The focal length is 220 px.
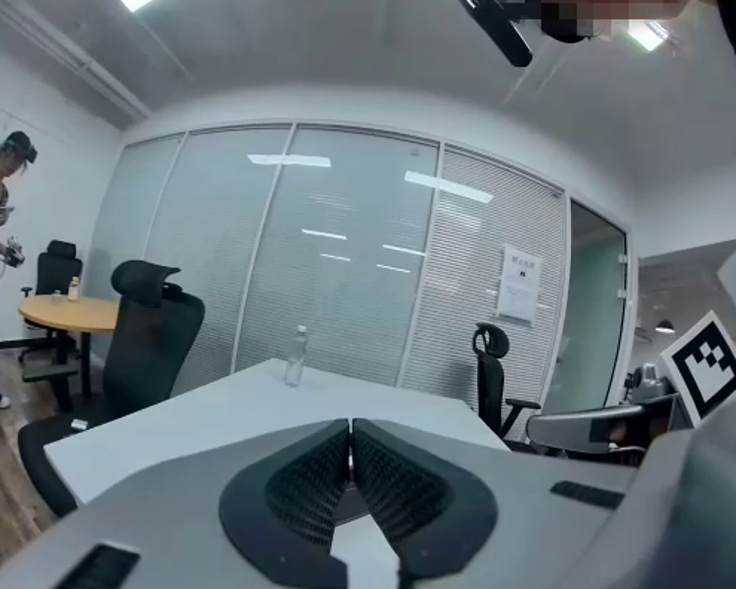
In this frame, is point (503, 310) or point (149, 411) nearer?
point (149, 411)

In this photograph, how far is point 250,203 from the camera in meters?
1.42

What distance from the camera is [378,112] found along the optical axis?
1.52 m

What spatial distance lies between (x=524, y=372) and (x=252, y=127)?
278.9cm

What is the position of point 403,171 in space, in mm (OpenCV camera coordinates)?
(251, -843, 1453)

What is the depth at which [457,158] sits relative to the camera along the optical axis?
1478mm

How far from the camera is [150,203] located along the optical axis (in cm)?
142.1

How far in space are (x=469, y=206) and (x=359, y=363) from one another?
1275 mm

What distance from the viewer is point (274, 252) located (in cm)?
138.0

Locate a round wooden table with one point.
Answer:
(73, 314)

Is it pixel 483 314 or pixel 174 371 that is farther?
pixel 483 314

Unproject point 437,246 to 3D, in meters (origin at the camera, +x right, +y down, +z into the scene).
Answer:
(0.445, -0.310, 1.405)

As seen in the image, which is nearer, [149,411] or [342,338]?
[149,411]

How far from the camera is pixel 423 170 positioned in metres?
1.46

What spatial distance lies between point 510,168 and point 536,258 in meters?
0.71

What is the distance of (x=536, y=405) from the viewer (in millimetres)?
1166

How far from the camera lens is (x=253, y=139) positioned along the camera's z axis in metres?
1.48

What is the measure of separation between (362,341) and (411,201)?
95.7 cm
